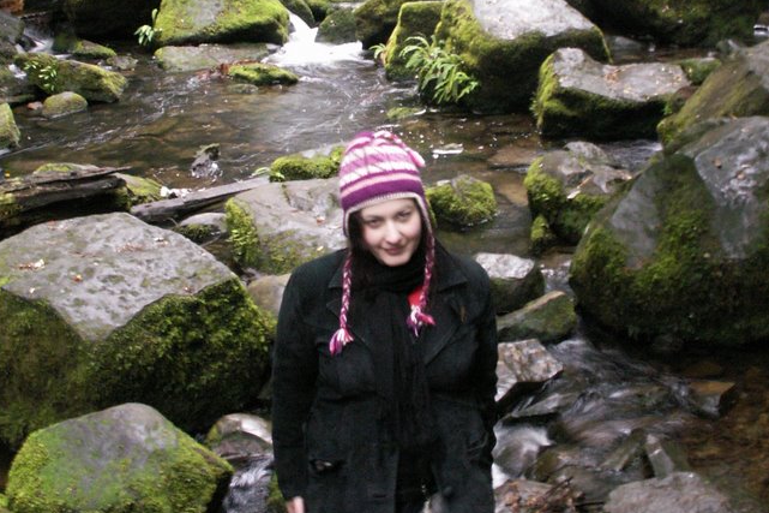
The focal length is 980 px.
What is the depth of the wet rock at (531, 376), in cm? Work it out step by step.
Endpoints: (503, 342), (503, 415)
True span: about 29.7 cm
Apparent span = 415 - 342 = 73 px
Distance = focal length * true span / apparent span = 980 * 29.7 / 73 = 398.7 cm
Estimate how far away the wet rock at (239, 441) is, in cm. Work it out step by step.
Endpoints: (204, 442), (272, 442)
True span: about 25.1 cm
Apparent span = 272 - 204 = 68 px
Distance = focal length * true span / apparent span = 980 * 25.1 / 68 = 361.7 cm
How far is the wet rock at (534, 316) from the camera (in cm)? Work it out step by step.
Endpoints: (499, 340), (574, 300)
True span: about 37.6 cm
Apparent span = sqrt((574 - 499)^2 + (340 - 300)^2) = 85 px
Distance = focal length * true span / apparent span = 980 * 37.6 / 85 = 433.5 cm
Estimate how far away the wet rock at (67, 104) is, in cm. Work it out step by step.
Endpoints: (41, 109), (86, 100)
True span: about 39.4 cm
Apparent span = sqrt((86 - 41)^2 + (109 - 100)^2) = 46 px
Distance = focal length * true span / apparent span = 980 * 39.4 / 46 = 839.4 cm
